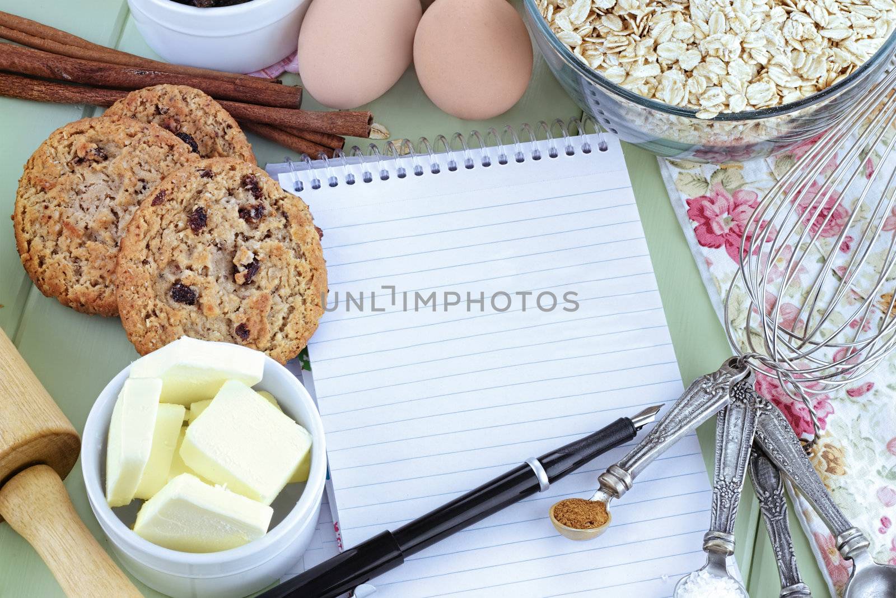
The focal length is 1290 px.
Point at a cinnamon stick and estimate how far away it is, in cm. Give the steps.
Position in the image: (304, 118)
Endpoints: (220, 104), (369, 125)
Apparent size = sqrt((369 - 220)**2 + (125 - 104)**2) = 150 px
Real size ~ 6.0 cm
Distance from the camera = focal length * real size / apparent size = 1290 * 6.0 / 150 = 51.6 cm
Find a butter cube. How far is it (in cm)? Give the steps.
Position in the image: (200, 517)
Endpoints: (137, 515), (270, 520)
Apparent size = sqrt((270 - 137)**2 + (520 - 515)**2) = 133 px
Real size ~ 4.2 cm
Distance from the camera = focal length * real size / apparent size = 1290 * 4.2 / 133 = 40.7 cm
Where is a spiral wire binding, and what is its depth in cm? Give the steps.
Position in the image: (451, 152)
Endpoints: (292, 173), (601, 133)
Apparent size = sqrt((601 - 292)**2 + (173 - 133)**2) = 312 px
Real size ~ 12.6 cm
Distance from the camera = focal length * real size / apparent size = 1290 * 12.6 / 312 = 52.1 cm
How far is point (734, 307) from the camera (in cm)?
50.5
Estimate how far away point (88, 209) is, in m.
0.474
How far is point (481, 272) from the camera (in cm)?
50.4
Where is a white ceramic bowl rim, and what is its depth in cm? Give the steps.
Position in the image: (220, 556)
Endpoints: (91, 502), (319, 493)
Apparent size = sqrt((319 - 91)**2 + (502 - 493)**2) = 228 px
Real size ~ 7.4 cm
Distance from the camera = focal length * real size / apparent size = 1290 * 7.4 / 228 = 41.9 cm
